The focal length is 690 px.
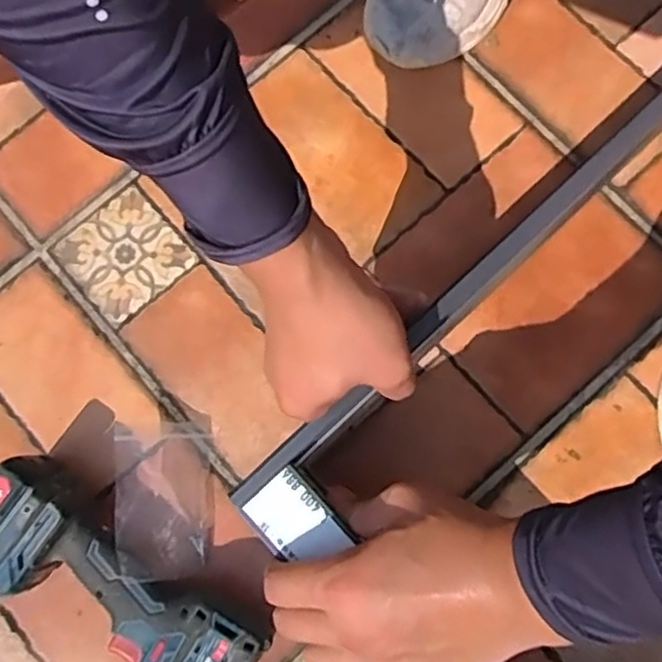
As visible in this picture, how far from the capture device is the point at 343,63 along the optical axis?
2.010ft

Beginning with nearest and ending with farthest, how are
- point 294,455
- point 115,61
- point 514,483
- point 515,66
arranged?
point 115,61, point 294,455, point 514,483, point 515,66

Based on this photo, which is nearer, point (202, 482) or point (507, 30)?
point (202, 482)

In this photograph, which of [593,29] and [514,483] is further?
[593,29]

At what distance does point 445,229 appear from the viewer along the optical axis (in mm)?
579

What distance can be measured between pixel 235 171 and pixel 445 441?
0.328 metres

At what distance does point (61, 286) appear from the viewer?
1.904 feet

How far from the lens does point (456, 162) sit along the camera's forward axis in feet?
1.935

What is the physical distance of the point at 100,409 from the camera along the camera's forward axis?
559 millimetres

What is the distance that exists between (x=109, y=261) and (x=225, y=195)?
327mm

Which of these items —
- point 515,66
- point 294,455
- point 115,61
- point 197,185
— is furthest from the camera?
point 515,66

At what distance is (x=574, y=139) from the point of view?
23.21 inches

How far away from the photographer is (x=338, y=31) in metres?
0.620

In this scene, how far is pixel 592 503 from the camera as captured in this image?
0.961 ft

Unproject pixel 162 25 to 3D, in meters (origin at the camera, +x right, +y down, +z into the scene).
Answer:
(-0.060, -0.110, 0.246)

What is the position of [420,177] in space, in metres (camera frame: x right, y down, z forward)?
(0.077, -0.132, 0.588)

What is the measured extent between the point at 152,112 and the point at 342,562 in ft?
0.753

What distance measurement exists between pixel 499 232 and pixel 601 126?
130 mm

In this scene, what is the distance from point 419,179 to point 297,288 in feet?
0.973

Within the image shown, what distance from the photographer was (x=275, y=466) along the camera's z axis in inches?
16.01

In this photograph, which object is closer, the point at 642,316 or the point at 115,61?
the point at 115,61

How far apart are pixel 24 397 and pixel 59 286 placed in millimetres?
96

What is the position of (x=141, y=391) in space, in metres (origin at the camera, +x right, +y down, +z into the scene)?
(-0.155, 0.050, 0.559)
